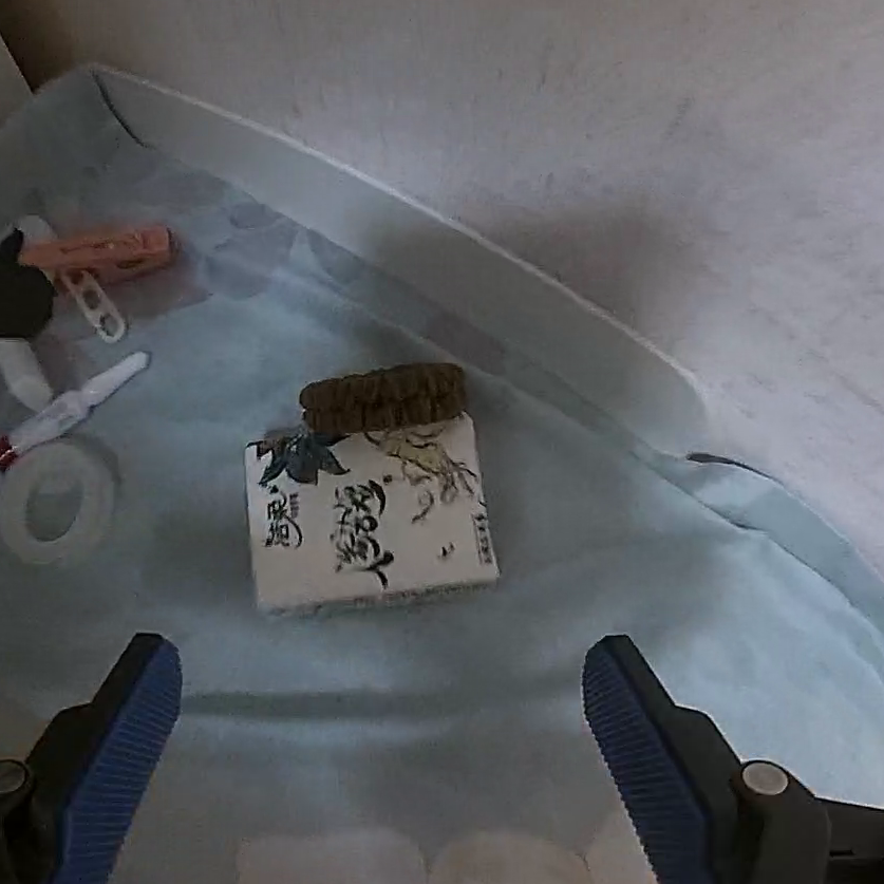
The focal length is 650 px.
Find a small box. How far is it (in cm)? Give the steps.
Location: (362, 515)
Endpoints: (249, 526), (484, 502)
Size in pixels = √((484 - 249)² + (526 - 502)²) = 236 px
Actual size ≈ 6.0 cm
Distance from the camera = focal length · actual size / size in pixels = 650 · 6.0 / 236 = 16.5 cm
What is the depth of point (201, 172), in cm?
22.2
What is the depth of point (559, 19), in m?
0.101
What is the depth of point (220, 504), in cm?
18.2
